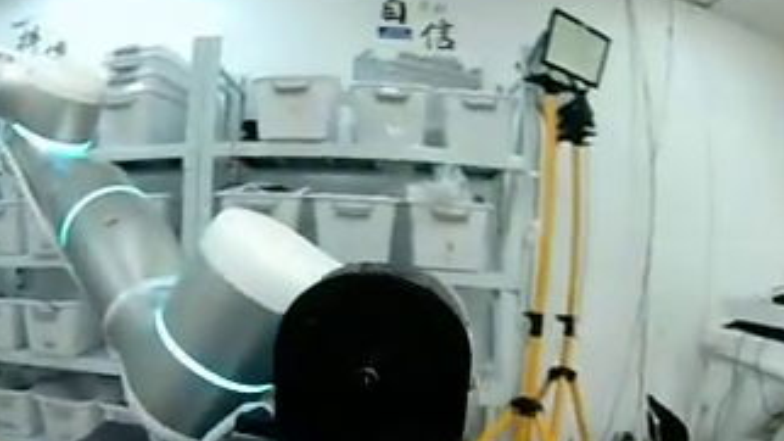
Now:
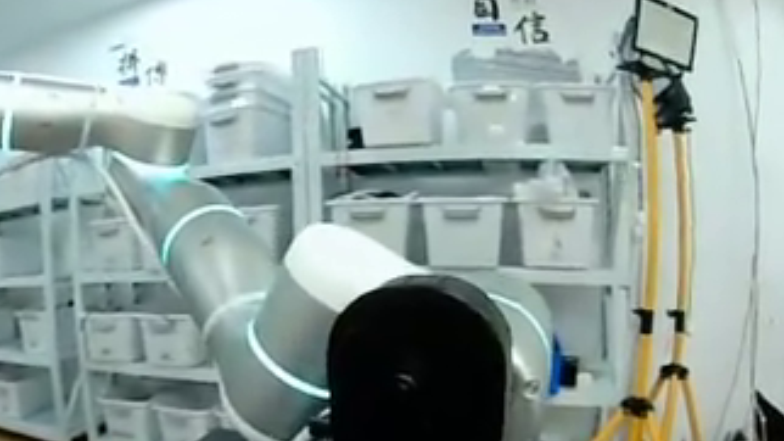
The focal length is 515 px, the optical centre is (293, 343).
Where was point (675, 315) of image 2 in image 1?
[565, 320]
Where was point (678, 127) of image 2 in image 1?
[577, 141]
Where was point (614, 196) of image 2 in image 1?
[507, 202]
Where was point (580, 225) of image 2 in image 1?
[473, 229]
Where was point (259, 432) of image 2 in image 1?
[165, 426]
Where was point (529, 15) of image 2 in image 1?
[437, 23]
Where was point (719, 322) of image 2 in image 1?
[607, 329]
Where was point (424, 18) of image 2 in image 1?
[331, 16]
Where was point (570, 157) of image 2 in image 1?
[467, 162]
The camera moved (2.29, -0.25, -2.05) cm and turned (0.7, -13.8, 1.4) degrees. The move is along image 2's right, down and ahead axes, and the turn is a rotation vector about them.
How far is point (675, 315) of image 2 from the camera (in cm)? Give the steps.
Match in image 1: (565, 320)
Lens distortion: too large to triangulate
Depth: about 146.8 cm
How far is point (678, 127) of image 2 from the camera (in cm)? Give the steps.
Match in image 1: (577, 141)
Lens distortion: too large to triangulate
Depth: about 131.6 cm
